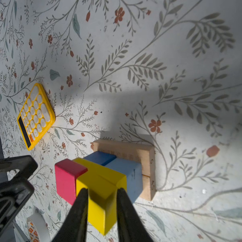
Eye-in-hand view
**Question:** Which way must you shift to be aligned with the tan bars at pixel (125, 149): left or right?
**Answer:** Right

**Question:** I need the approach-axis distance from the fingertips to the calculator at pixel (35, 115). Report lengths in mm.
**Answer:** 190 mm

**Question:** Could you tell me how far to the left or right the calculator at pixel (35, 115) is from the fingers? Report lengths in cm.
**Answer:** 13.5 cm left

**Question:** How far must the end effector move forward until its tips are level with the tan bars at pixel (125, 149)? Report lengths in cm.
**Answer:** 5.4 cm

